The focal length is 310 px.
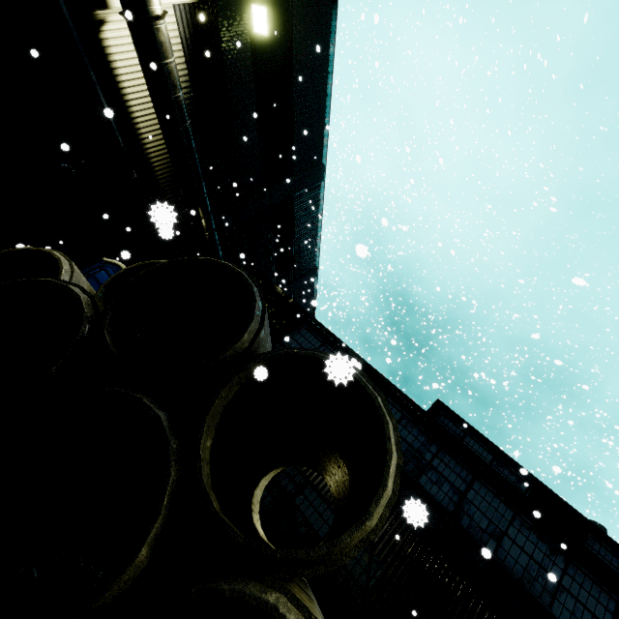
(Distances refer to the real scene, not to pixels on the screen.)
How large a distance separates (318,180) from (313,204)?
1672 millimetres

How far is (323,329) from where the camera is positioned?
12.4 metres

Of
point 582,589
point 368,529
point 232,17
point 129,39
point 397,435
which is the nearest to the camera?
point 368,529

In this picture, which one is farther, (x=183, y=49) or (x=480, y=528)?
(x=183, y=49)

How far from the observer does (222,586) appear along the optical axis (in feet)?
7.43

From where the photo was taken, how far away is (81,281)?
578 centimetres

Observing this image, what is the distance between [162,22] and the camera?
26.9 ft

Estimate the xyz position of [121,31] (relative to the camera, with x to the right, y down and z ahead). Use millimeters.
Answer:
(-5347, -7903, 8797)

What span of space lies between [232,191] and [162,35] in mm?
6531

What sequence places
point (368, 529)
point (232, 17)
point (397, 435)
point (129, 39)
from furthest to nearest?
point (232, 17) > point (129, 39) > point (397, 435) > point (368, 529)

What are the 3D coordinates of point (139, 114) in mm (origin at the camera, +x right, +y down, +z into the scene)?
(-5626, -6459, 10258)

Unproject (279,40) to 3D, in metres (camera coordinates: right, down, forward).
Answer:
(-1.20, -10.57, 12.15)

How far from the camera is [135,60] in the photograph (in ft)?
30.8

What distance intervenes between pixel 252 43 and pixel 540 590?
19068mm

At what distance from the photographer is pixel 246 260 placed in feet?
59.3

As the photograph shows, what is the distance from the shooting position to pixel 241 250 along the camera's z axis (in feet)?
56.9

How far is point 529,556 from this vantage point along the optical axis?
828 centimetres

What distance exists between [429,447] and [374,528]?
27.8 feet

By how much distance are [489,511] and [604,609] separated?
2.95 metres

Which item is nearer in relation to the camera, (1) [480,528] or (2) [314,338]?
(1) [480,528]

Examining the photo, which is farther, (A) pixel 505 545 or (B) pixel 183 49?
(B) pixel 183 49

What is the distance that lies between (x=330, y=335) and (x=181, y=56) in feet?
35.3

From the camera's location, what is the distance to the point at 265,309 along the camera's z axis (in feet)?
13.2
